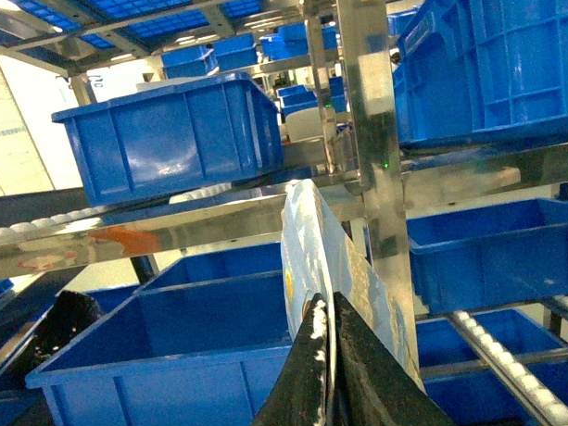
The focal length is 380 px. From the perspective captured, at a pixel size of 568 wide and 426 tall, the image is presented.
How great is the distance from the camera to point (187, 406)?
532mm

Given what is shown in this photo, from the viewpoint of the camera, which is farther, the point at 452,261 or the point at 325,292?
the point at 452,261

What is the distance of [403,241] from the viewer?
36.7 centimetres

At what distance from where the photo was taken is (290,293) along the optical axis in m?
0.151

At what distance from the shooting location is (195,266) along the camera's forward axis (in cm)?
121.1

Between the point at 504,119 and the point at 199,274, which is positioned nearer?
the point at 504,119

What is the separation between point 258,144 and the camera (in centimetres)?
67.3

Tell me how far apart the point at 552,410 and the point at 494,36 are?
20.45 inches

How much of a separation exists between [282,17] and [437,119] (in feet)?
2.016

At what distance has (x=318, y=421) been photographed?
5.9cm

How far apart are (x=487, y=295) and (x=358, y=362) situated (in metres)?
0.917

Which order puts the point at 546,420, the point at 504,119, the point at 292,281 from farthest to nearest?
the point at 546,420, the point at 504,119, the point at 292,281

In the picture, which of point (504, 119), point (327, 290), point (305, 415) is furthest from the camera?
point (504, 119)

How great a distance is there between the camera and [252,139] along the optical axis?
2.156ft

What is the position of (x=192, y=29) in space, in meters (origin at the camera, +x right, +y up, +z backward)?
(-0.225, 0.455, -0.934)

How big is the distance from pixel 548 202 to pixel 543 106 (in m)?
0.905

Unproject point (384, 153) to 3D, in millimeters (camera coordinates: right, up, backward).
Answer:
(91, 54, -338)

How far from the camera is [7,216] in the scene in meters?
0.723

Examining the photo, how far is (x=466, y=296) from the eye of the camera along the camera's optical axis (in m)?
0.852

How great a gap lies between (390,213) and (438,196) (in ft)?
0.153

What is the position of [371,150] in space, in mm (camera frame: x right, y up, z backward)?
(80, 57, -339)

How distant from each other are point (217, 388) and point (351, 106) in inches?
16.61

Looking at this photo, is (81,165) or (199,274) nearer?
(81,165)
